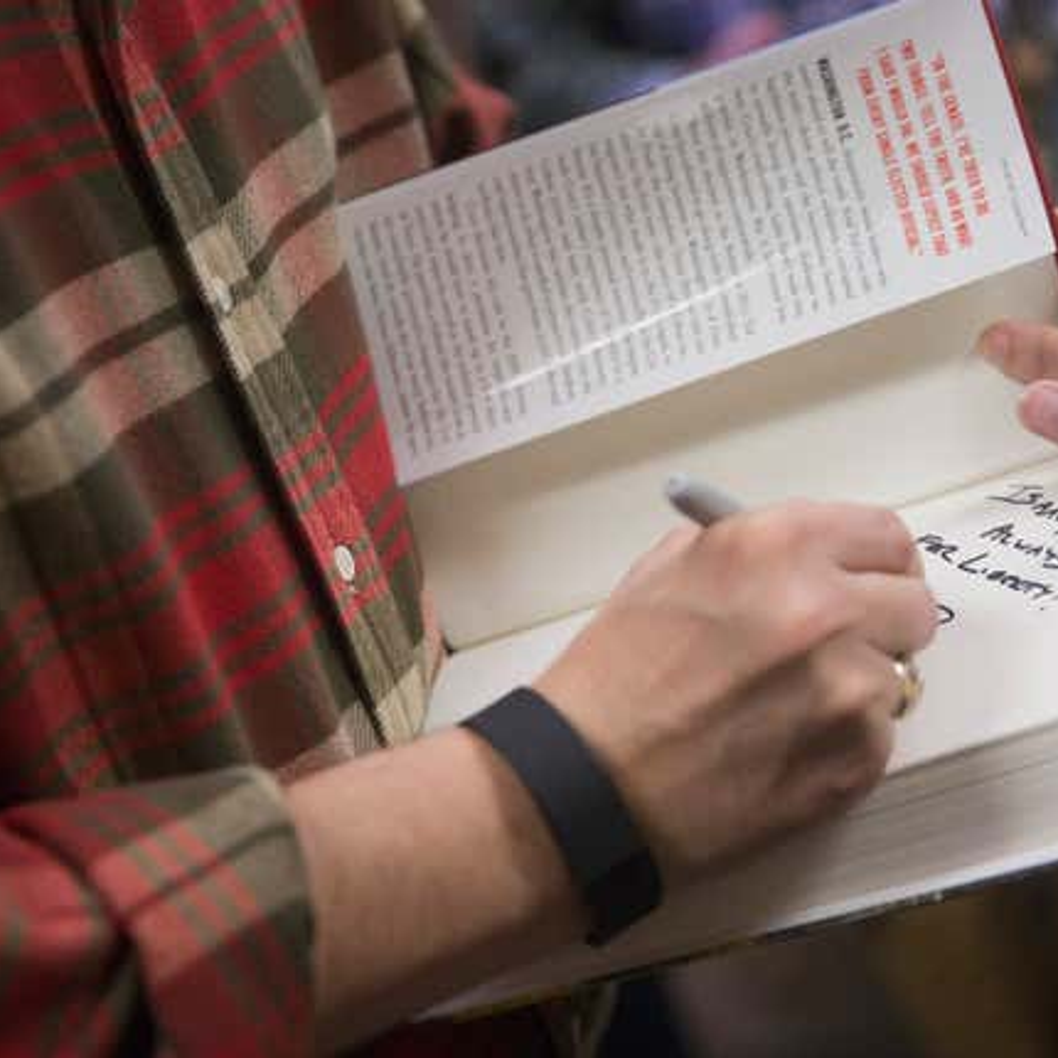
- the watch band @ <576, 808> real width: 21 mm
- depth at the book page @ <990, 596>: 793 mm
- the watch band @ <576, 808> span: 71 mm
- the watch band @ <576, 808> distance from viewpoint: 708 mm
